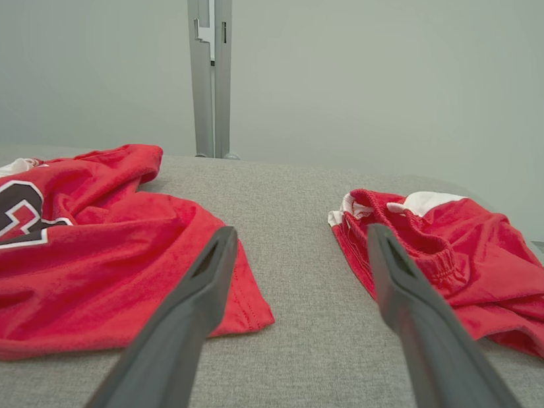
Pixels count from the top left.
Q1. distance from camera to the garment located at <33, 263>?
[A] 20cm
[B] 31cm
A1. [A]

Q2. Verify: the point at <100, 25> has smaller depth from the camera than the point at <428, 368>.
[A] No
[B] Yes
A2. [A]

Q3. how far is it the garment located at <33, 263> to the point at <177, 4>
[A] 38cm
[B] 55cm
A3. [B]

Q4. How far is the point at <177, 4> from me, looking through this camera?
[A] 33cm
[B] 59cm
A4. [B]

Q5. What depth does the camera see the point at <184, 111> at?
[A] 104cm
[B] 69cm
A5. [B]

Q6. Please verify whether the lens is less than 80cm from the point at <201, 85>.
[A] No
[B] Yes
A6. [B]

